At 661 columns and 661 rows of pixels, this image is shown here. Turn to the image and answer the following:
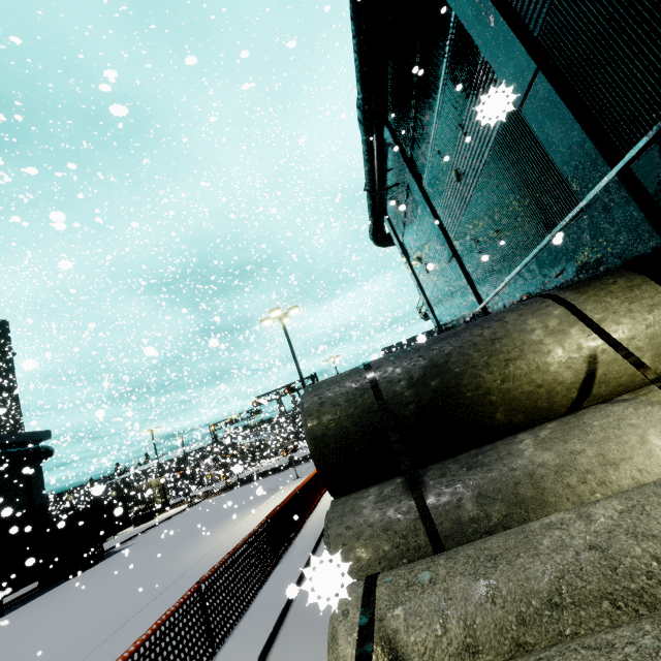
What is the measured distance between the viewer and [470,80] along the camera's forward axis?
27.9 feet

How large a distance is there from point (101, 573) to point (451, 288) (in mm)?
23930

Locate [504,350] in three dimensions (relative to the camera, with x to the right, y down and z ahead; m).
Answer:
(2.54, 0.29, 4.82)

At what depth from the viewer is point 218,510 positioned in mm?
25375

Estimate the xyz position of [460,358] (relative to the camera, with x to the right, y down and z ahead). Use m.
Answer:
(1.94, 0.43, 4.95)

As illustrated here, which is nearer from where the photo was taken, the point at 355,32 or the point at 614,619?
the point at 614,619

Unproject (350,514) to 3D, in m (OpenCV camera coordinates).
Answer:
(0.25, 2.32, 4.16)

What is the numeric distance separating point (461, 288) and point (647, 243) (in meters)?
9.70

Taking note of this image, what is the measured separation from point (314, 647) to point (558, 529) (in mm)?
4826

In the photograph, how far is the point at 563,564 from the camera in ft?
6.15

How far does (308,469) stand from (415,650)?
90.7 feet

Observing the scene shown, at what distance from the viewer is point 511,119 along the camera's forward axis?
25.0 feet

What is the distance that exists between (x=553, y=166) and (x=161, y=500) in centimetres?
4879

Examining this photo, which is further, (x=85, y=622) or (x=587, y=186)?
(x=85, y=622)

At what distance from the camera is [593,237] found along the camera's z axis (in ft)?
21.9

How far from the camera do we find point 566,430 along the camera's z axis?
13.3 ft

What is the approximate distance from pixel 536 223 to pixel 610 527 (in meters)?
8.10

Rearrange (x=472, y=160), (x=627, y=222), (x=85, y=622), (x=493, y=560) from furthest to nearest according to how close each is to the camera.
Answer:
(x=85, y=622), (x=472, y=160), (x=627, y=222), (x=493, y=560)

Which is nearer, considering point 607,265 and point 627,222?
point 627,222

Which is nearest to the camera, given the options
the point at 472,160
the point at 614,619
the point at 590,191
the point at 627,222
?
the point at 614,619

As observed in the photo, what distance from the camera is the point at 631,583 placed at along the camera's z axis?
5.62 feet

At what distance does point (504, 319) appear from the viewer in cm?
522

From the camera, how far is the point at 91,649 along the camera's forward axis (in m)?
7.57
